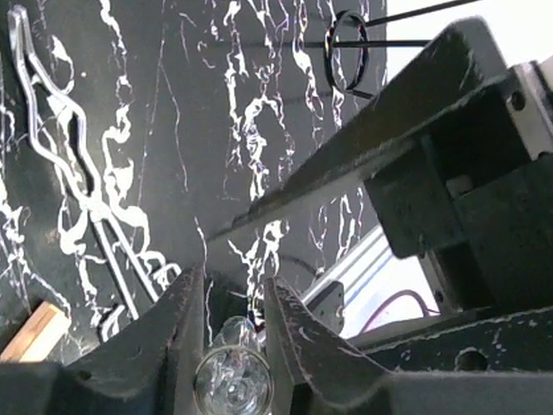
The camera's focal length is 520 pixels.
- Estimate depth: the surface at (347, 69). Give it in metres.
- 0.533 metres
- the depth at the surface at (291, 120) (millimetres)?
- 467 millimetres
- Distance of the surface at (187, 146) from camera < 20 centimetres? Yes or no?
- no
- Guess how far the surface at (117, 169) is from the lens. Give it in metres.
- 0.315 metres
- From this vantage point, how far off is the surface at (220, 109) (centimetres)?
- 38.4 centimetres
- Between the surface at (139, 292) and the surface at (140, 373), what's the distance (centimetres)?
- 28.6 centimetres
